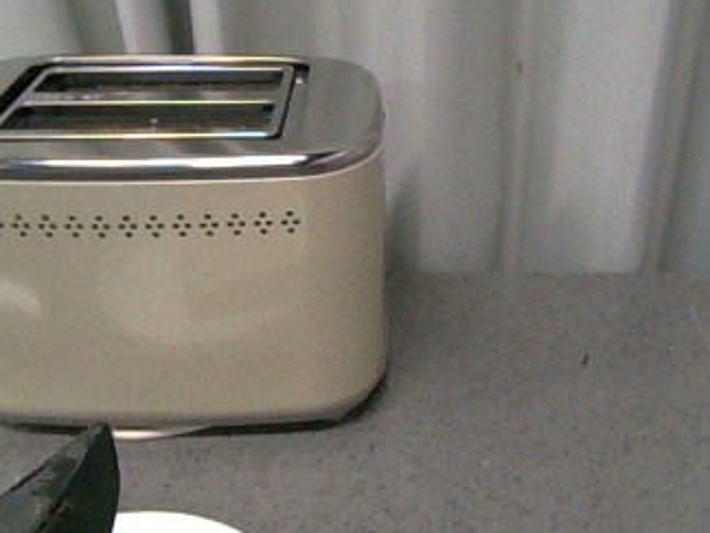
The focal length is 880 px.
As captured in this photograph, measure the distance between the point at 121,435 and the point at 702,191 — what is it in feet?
1.493

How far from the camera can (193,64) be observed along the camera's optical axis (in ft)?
1.745

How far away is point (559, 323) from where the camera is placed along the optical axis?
1.998 feet

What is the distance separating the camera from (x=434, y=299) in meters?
0.642

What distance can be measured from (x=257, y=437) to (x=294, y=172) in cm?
17.7

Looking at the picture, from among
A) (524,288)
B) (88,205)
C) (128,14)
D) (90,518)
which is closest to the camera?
(90,518)

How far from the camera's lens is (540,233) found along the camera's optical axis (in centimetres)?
68.6

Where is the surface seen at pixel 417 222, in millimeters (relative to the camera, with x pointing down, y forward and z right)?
(-33, 659, 48)

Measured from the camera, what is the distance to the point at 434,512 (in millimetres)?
464

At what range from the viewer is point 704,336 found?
0.591 m

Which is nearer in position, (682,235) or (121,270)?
(121,270)

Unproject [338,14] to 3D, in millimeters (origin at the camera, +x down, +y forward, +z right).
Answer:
(-182, 626, -11)

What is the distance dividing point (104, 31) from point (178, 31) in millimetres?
51

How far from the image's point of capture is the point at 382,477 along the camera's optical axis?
48.8cm

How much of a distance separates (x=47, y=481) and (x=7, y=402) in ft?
1.497

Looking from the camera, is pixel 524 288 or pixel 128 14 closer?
pixel 128 14

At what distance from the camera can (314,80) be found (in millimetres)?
507

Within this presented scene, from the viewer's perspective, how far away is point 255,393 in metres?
0.496

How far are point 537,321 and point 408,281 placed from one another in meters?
0.106

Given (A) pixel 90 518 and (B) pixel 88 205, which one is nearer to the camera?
(A) pixel 90 518

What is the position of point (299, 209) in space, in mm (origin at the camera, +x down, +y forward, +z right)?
(-28, 433, -27)

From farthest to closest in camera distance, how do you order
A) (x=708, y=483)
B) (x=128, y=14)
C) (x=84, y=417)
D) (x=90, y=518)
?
(x=128, y=14) → (x=84, y=417) → (x=708, y=483) → (x=90, y=518)

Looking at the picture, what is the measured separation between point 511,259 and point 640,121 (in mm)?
161
